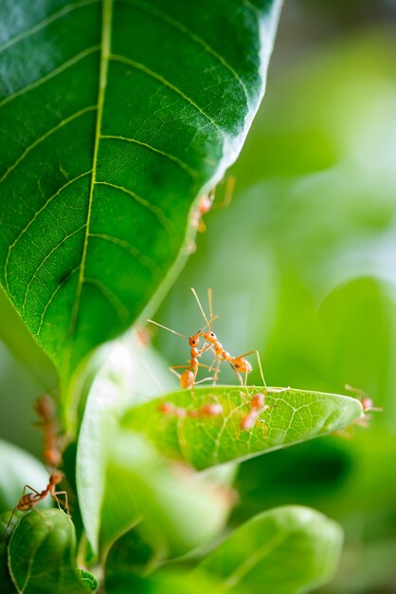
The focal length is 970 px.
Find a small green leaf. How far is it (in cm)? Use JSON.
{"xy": [226, 426], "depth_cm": 13.2}
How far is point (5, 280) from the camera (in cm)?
12.0
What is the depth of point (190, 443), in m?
0.135
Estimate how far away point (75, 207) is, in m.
0.116
